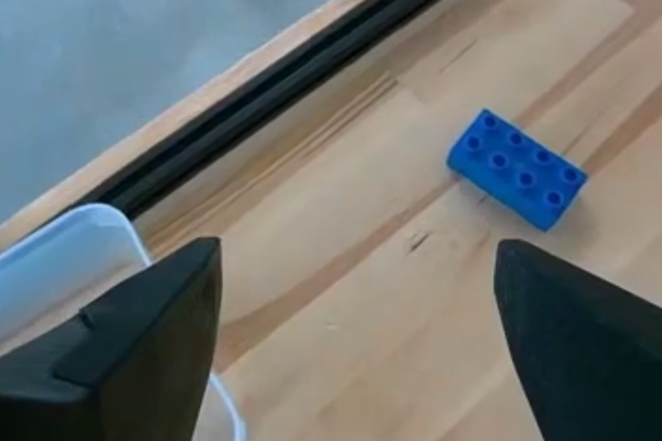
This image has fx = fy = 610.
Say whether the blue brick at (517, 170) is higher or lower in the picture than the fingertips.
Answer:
higher
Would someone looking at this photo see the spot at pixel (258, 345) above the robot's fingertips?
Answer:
no
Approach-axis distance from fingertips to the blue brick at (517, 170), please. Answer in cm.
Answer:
19.5
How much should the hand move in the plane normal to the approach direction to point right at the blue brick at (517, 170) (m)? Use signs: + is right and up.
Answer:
[0.093, -0.054]
